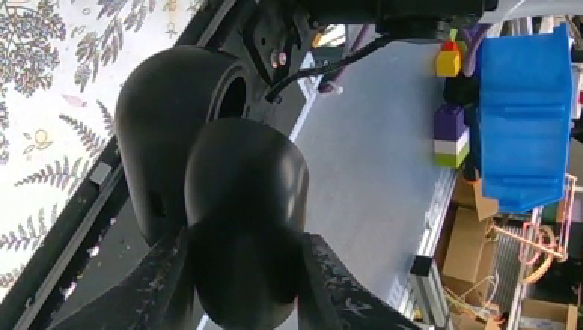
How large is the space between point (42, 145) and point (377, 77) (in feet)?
1.472

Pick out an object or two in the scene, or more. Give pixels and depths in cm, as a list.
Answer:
- black charging case (244, 204): 11.6 cm

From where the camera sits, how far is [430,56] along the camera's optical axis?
863 millimetres

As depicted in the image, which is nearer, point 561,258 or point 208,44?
point 208,44

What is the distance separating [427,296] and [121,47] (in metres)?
0.660

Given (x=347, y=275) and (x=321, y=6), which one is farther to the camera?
(x=321, y=6)

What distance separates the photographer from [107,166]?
0.366 metres

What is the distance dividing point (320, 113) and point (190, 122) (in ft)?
1.541

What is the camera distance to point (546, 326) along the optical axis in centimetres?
396.6

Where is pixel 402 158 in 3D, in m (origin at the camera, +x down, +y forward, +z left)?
(-0.007, 0.804, -0.134)

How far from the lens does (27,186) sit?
314 mm

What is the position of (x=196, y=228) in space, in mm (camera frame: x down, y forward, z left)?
(12, 122, 18)

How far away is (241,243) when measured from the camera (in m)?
0.119

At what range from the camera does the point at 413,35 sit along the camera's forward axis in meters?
0.472

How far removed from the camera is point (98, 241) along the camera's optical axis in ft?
1.187

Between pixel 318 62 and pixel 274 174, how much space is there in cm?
47.5

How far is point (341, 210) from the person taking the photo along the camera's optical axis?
0.651 metres

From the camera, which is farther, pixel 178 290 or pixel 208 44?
pixel 208 44
